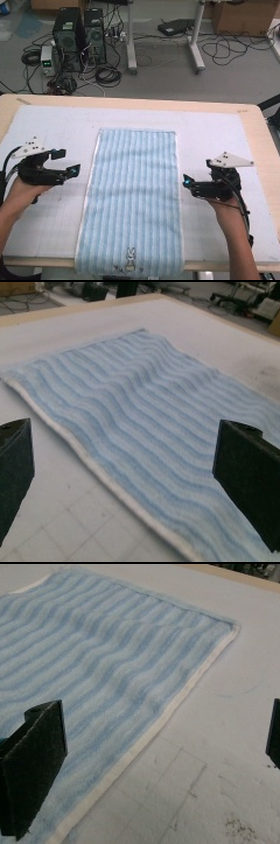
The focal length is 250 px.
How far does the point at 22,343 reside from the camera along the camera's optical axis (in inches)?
12.08

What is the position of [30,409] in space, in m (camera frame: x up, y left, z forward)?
(0.011, 0.101, 0.222)

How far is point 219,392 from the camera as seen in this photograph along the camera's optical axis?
0.338 m

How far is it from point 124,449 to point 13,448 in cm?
14.5

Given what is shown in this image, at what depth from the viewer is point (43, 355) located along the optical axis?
0.296 metres

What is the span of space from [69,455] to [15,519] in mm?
64

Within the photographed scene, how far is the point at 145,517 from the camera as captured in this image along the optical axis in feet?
0.580

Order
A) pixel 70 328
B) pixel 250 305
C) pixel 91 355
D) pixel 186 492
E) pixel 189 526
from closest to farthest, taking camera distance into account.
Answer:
1. pixel 189 526
2. pixel 186 492
3. pixel 91 355
4. pixel 70 328
5. pixel 250 305

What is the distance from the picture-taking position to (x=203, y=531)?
0.600 feet

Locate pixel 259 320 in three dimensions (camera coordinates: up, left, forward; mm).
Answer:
(1184, -1361, 3174)

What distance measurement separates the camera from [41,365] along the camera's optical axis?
27.9 cm

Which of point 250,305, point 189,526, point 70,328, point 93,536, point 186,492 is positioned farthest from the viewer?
point 250,305

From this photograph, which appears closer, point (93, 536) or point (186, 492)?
point (93, 536)

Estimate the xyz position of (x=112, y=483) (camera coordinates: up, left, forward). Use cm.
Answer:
(-4.6, 2.1, 19.0)

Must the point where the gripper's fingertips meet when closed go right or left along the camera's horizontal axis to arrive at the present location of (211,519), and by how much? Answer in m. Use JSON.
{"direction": "right", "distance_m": 0.059}

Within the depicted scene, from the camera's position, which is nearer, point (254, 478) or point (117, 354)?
point (254, 478)

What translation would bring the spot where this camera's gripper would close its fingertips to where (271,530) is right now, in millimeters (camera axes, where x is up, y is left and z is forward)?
(-22, -45, -37)

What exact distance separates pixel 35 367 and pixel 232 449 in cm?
24.4

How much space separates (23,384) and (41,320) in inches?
6.92

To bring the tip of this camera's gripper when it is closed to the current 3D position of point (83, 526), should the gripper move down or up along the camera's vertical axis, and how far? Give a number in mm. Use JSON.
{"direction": "down", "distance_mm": 60}

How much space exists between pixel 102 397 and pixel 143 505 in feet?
0.406

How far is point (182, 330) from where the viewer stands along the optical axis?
1.579 feet

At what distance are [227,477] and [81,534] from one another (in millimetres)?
101

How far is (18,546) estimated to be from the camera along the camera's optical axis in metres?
0.137

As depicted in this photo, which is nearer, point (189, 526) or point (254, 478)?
point (254, 478)

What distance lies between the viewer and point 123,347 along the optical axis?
364mm

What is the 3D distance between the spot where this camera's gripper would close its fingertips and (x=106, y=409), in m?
0.142
